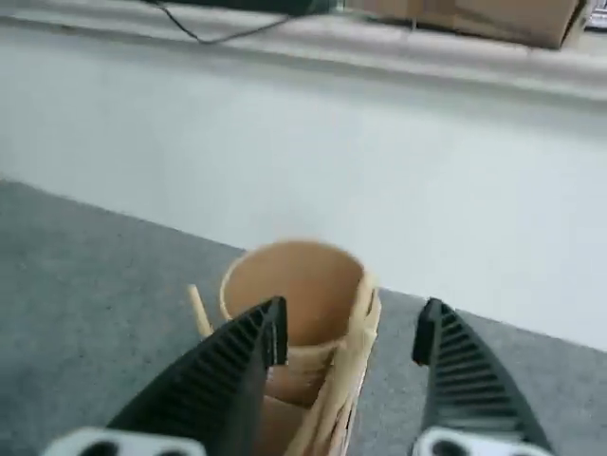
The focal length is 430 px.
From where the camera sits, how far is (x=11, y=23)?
52.4cm

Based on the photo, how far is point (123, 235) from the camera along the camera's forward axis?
1.784 feet

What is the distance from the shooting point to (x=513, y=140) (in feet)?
1.202

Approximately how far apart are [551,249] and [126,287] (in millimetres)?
427

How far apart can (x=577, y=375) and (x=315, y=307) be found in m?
0.304

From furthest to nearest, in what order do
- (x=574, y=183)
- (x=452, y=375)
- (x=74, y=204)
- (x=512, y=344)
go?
(x=74, y=204) > (x=512, y=344) > (x=574, y=183) > (x=452, y=375)

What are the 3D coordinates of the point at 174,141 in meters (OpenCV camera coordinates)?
(-0.166, -0.104, 0.510)

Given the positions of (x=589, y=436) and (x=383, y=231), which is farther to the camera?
(x=383, y=231)

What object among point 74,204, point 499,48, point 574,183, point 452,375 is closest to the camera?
point 452,375

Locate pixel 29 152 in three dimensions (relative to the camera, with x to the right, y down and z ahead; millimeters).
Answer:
(-413, -110, 622)

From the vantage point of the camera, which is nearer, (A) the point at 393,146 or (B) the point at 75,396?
(B) the point at 75,396

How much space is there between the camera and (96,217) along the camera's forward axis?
579mm

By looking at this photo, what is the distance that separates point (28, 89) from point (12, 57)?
0.140 ft

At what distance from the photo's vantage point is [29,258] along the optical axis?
49.1cm

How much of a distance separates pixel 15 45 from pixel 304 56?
1.354 ft

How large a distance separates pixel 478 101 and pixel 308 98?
157mm

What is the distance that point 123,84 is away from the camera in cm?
50.1

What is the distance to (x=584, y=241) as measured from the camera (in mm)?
382

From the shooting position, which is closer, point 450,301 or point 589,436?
point 589,436

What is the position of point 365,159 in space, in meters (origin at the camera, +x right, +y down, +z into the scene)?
(0.051, -0.069, 0.427)

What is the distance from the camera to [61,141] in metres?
0.585

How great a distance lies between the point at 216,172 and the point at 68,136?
23.2 cm

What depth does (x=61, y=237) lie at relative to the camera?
533mm
